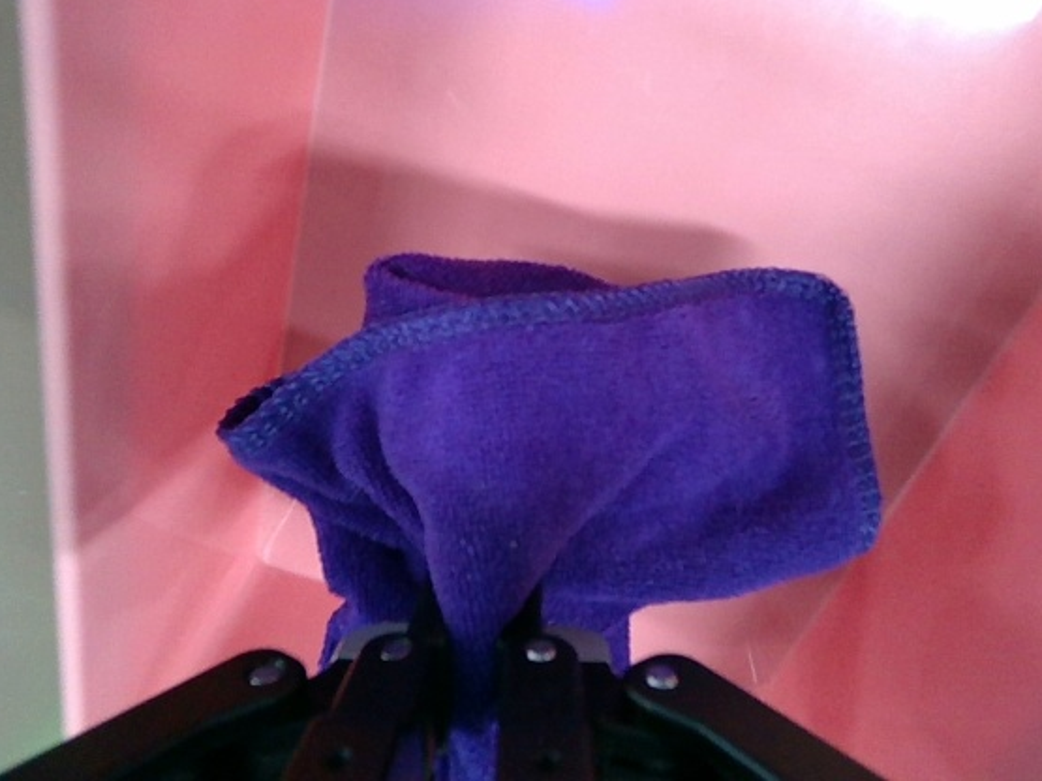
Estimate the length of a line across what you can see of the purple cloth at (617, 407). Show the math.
Real size: about 13.1 cm
Edge pixels: (329, 579), (829, 282)
Size in pixels = sqrt((829 - 329)^2 + (579 - 282)^2) = 582 px
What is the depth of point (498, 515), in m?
0.126
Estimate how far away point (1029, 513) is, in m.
0.202
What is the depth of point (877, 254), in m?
0.218
